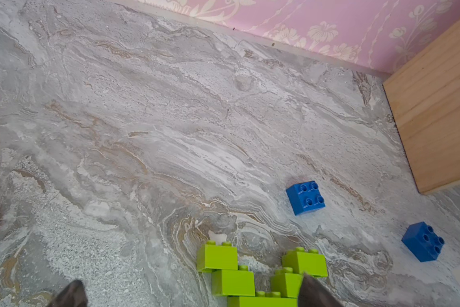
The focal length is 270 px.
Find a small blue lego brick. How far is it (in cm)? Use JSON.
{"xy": [421, 238], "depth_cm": 32.5}
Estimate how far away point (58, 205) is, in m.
0.26
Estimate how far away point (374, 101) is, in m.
0.46
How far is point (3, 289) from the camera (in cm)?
22.4
